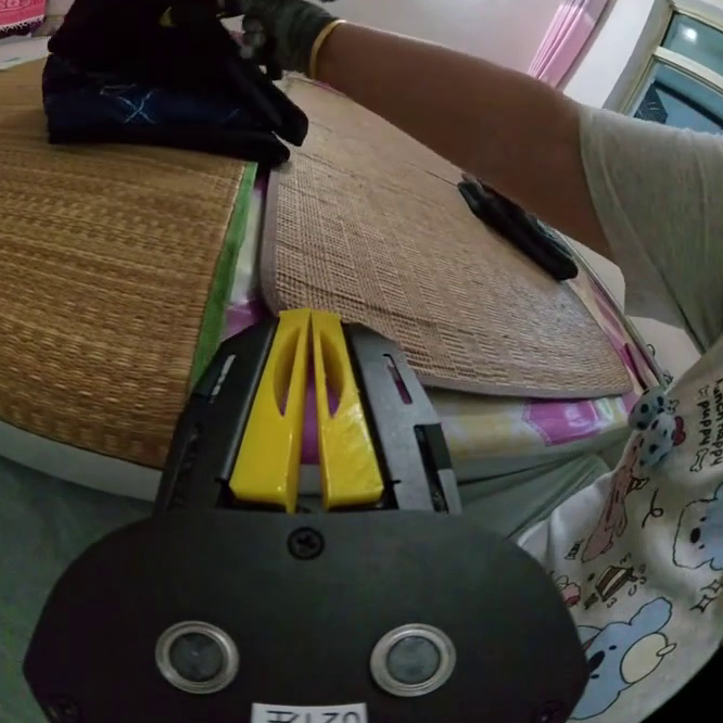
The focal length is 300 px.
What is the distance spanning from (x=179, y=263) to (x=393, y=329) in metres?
0.23

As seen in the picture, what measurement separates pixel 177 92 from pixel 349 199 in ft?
1.10

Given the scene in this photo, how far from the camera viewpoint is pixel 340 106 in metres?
1.04

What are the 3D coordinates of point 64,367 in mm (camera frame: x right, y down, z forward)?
(-197, 14, 142)

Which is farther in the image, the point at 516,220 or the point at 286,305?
the point at 516,220

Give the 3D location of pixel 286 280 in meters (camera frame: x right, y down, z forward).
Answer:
(-0.076, -0.081, 0.291)

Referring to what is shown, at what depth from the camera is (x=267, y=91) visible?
340 millimetres

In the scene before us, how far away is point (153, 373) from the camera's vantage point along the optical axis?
177 millimetres

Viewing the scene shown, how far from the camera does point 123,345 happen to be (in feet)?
0.57

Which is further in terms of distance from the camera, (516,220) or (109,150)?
(516,220)

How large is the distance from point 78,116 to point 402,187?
0.66 metres

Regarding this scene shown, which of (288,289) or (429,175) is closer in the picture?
(288,289)

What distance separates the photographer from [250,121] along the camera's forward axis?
35.9 centimetres

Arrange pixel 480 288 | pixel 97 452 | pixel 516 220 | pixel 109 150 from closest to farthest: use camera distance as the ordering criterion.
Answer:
pixel 97 452
pixel 109 150
pixel 480 288
pixel 516 220

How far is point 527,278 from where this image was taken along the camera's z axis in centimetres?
67.8

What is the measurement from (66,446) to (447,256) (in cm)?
58.0

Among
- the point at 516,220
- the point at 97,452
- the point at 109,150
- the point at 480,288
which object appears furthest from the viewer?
the point at 516,220

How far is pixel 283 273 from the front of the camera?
0.30 metres

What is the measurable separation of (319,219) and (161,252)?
0.779 ft

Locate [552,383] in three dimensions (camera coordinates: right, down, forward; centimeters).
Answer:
(31.8, 4.7, 46.0)

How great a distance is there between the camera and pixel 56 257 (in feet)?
0.54

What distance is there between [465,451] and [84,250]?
42.3 cm

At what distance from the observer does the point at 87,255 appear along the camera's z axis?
0.18 m
